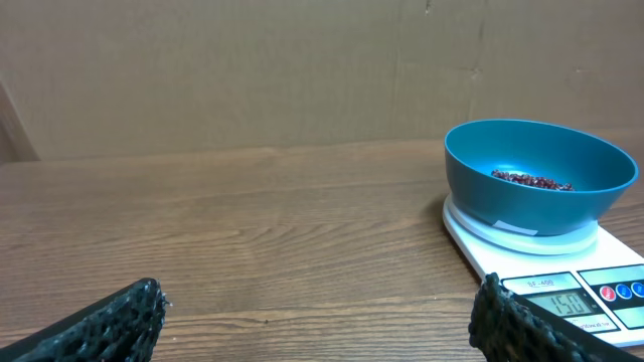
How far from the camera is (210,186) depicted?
0.492 m

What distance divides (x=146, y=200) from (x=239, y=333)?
28.1cm

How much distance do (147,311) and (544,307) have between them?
30.1cm

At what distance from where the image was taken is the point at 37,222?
0.425 meters

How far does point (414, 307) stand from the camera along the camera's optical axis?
29.2 centimetres

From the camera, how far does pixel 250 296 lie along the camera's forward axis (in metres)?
0.309

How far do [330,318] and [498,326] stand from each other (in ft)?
0.726

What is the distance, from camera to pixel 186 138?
0.600 metres

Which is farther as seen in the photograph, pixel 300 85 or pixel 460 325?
pixel 300 85

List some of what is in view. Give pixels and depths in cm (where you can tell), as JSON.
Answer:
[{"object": "bowl", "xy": [538, 186]}, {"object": "brown cardboard wall", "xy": [253, 70], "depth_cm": 55.2}, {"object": "scale", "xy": [564, 287], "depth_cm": 28.1}]

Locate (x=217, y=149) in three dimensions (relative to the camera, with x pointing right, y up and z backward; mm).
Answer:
(-199, 61, -612)

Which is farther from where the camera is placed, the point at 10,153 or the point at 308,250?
the point at 10,153

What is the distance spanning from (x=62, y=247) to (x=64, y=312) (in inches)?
4.43

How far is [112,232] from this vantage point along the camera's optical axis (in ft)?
1.314

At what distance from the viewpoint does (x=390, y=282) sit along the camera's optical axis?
31.8 cm

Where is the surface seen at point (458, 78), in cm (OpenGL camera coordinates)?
(24.1, 18.5, -58.4)

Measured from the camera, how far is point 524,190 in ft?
0.891

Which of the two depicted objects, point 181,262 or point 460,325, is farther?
point 181,262
